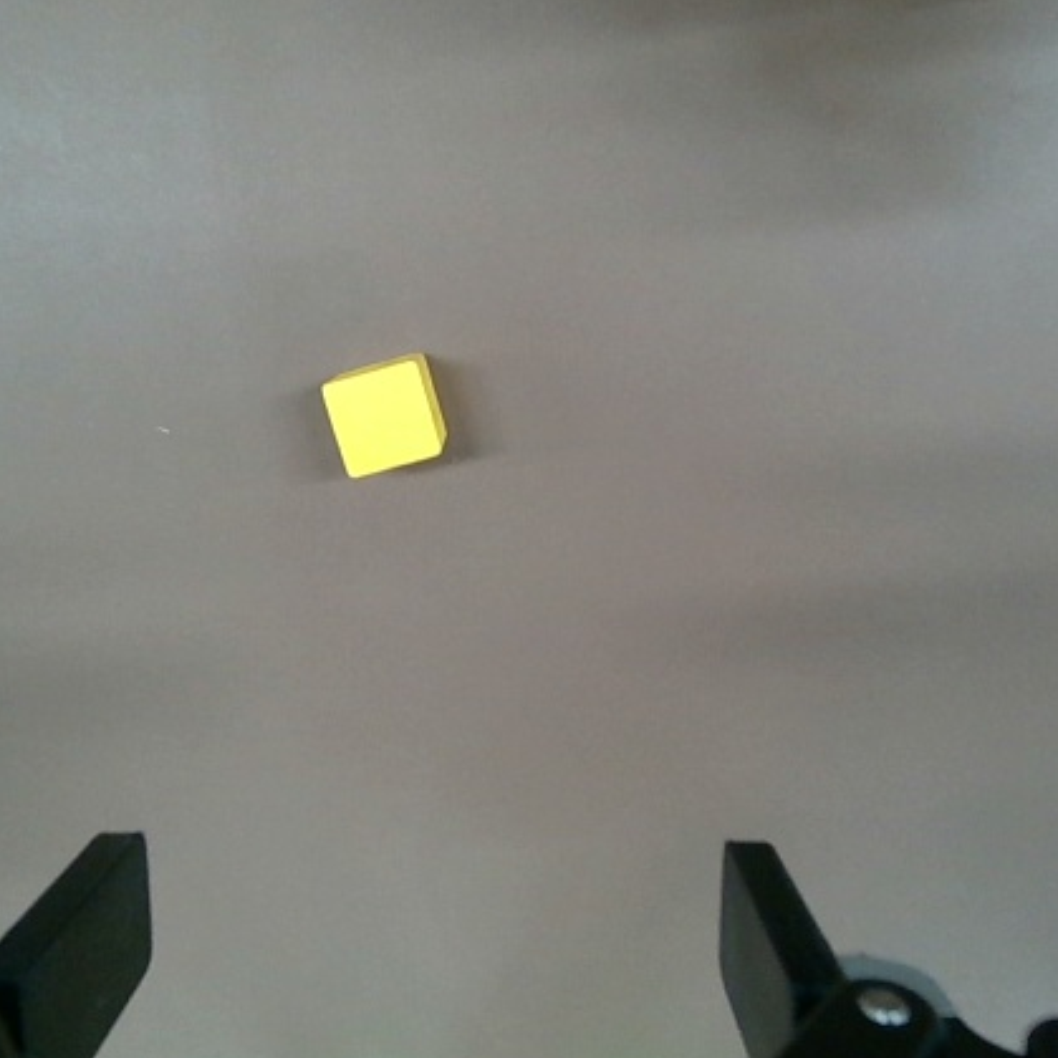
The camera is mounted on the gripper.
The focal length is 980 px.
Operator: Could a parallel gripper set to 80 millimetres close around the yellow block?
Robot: Yes.
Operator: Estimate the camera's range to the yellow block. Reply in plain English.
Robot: It's roughly 481 millimetres from the lens.
